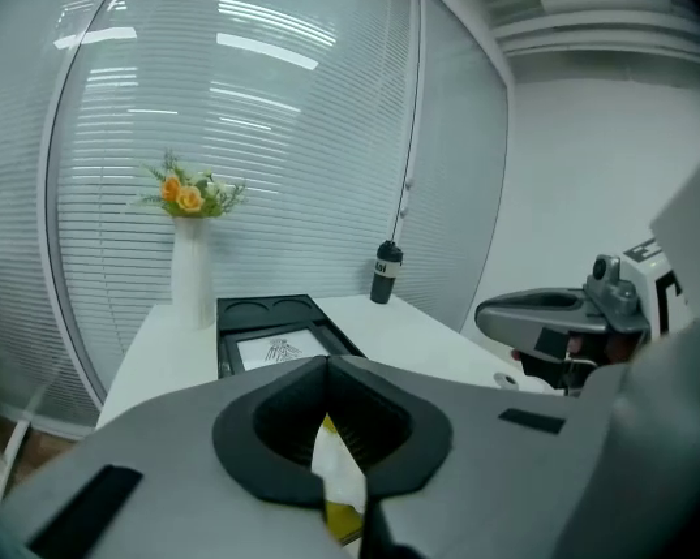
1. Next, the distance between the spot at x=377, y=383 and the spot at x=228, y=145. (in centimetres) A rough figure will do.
They're about 54 centimetres apart.
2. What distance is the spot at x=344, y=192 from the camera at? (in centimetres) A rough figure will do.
Maybe 57 centimetres.
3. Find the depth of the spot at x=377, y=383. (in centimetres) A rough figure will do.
About 8 centimetres from the camera.
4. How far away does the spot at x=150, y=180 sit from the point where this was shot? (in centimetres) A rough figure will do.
That's 28 centimetres.
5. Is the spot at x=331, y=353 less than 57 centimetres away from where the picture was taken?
yep
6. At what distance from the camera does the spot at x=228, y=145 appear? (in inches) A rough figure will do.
That's 14 inches.
